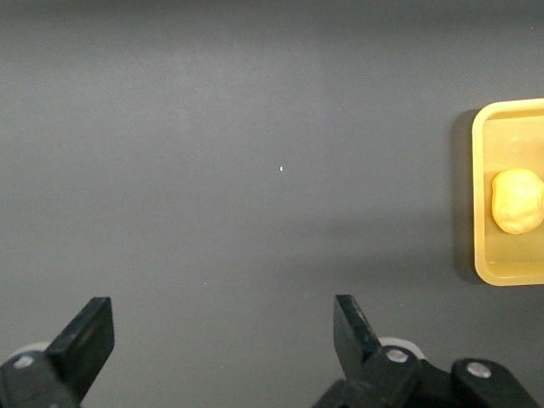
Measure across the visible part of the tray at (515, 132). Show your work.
Actual size ≈ 26.3 cm
Edges: (514, 101), (514, 284)
Apparent size = 284 − 101 = 183 px
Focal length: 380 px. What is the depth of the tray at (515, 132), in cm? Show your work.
Depth = focal length × actual size ÷ apparent size = 380 × 26.3 ÷ 183 = 54.6 cm
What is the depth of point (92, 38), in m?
0.58
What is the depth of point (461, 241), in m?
0.57
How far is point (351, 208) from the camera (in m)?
0.58
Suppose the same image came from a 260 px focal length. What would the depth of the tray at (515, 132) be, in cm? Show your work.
Depth = focal length × actual size ÷ apparent size = 260 × 26.3 ÷ 183 = 37.4 cm
